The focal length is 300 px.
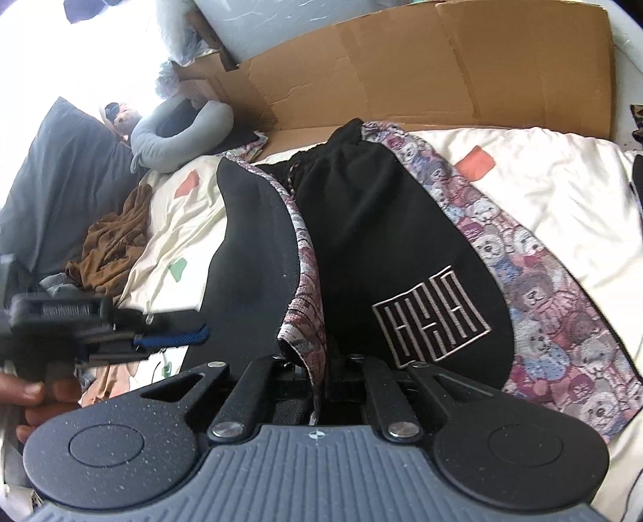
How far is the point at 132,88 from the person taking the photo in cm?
65.6

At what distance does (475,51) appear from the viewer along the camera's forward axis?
27.6cm

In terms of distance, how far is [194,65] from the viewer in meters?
0.593

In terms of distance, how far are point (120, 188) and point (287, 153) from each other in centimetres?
47.0

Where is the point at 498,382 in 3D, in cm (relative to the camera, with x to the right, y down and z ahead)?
(13.3, 8.1, 18.1)

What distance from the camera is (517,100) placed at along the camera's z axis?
11.89 inches

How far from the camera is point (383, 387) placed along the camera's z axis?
7.7cm

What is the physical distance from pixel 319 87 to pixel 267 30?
184 mm

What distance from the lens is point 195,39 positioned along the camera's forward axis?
1.752 feet

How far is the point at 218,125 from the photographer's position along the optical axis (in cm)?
62.2

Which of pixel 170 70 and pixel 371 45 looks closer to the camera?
pixel 371 45

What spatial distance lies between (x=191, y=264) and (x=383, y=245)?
0.336 metres

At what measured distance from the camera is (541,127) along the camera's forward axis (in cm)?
31.0

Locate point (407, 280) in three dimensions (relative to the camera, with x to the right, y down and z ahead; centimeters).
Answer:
(8.2, 0.7, 27.0)

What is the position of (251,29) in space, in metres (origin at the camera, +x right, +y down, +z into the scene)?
(-0.152, -0.548, 0.490)

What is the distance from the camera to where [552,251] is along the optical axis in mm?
217

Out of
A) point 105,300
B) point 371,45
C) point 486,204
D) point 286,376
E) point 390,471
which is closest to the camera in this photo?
point 390,471

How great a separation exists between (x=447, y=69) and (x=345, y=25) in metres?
0.185

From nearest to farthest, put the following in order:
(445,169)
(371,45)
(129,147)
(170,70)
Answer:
(445,169) < (371,45) < (170,70) < (129,147)

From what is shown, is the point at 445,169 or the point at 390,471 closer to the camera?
the point at 390,471

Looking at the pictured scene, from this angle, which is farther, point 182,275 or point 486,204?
point 182,275

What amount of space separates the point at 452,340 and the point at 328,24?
1.831 feet

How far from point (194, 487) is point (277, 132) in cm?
80.3
